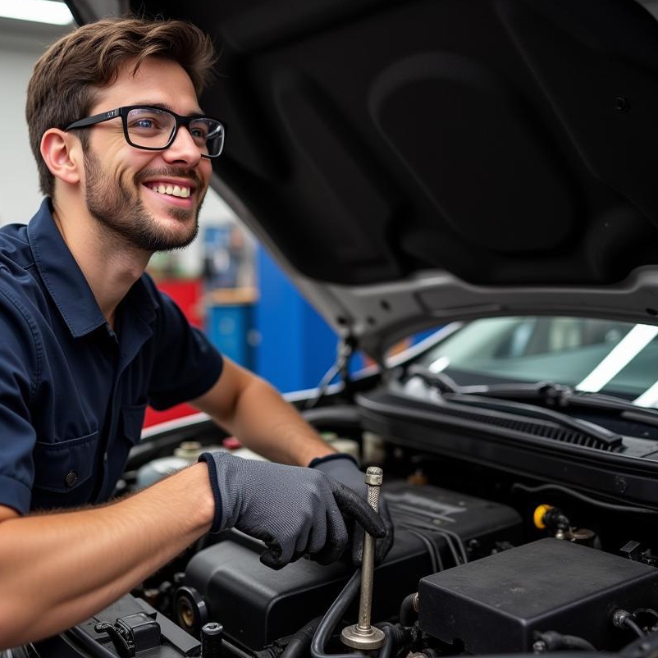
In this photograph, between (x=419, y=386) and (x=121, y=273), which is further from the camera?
(x=419, y=386)

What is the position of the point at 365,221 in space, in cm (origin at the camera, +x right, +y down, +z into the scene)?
(9, -27, 200)

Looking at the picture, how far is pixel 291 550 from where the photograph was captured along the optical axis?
1.27 m

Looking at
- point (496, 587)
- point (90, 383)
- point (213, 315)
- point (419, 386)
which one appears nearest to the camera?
point (496, 587)

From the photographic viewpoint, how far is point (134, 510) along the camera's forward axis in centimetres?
111

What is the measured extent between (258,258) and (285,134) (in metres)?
4.10

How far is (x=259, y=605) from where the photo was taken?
1.29 metres

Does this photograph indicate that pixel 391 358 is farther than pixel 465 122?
Yes

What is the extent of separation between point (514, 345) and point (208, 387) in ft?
2.93

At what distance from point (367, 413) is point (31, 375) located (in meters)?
1.01

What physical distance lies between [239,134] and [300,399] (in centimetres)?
88

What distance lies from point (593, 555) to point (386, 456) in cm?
82

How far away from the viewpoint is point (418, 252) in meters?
2.04

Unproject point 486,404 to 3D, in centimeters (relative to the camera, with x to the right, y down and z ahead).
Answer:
(37, 18, 192)

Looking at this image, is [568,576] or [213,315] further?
[213,315]

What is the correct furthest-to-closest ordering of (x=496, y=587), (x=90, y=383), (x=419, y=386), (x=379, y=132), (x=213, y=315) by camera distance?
(x=213, y=315) → (x=419, y=386) → (x=379, y=132) → (x=90, y=383) → (x=496, y=587)

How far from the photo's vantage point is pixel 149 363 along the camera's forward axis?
1750 millimetres

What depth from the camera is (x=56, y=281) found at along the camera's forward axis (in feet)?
4.63

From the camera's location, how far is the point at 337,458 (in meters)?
1.66

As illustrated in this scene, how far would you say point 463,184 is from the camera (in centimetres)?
172

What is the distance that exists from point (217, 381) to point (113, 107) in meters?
0.74

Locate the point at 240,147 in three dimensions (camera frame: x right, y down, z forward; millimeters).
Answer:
(-212, -436, 1916)

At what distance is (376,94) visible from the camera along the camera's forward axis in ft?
5.31
